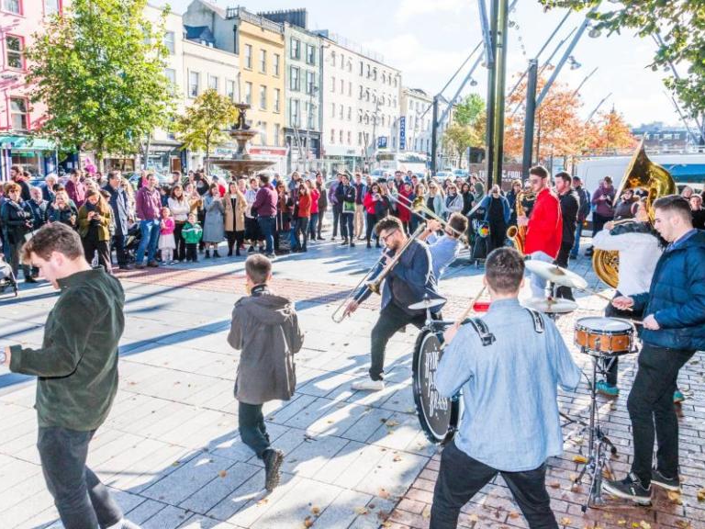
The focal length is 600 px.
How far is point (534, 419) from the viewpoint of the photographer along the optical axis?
2844mm

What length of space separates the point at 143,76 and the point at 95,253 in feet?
50.0

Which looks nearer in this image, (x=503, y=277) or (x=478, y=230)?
(x=503, y=277)

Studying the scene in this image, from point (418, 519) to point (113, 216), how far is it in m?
10.4

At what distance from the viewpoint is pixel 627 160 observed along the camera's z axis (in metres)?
17.1

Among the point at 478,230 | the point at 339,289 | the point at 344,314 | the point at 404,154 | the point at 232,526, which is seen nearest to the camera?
the point at 232,526

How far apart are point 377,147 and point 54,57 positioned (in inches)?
1648

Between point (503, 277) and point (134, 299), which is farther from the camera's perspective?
point (134, 299)

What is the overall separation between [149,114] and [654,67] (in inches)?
839

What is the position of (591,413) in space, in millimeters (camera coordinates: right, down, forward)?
(1718, 1071, 4267)

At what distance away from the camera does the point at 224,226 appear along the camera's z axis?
1522cm

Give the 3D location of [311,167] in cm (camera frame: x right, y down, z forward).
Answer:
(-373, -888, 5499)

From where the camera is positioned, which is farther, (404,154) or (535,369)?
(404,154)

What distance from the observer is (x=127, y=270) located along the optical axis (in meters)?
13.1

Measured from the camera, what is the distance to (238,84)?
44.0 m

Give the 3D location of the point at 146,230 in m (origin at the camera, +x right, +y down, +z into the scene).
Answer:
(-4.52, -0.76, 13.25)

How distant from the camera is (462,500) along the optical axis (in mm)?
3027

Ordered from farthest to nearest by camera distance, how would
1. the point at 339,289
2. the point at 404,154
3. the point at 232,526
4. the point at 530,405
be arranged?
the point at 404,154
the point at 339,289
the point at 232,526
the point at 530,405

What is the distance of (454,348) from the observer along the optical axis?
289 cm

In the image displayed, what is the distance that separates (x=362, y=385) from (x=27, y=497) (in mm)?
3118

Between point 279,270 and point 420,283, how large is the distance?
26.4 ft

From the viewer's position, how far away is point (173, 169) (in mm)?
38646

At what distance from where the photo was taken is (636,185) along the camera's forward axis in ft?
23.1
